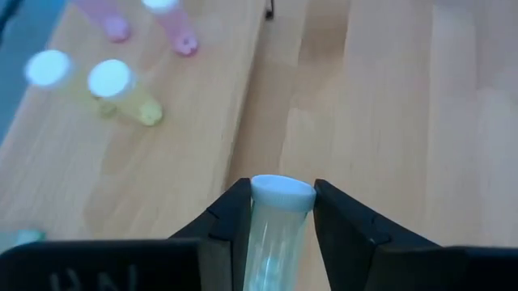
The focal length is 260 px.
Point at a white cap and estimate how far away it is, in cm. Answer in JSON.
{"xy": [279, 191], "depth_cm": 9.3}
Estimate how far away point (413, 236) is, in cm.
6.1
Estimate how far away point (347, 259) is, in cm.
7.0
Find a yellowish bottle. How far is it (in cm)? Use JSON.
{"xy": [114, 85], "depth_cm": 16.5}
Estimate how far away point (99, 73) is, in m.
0.17
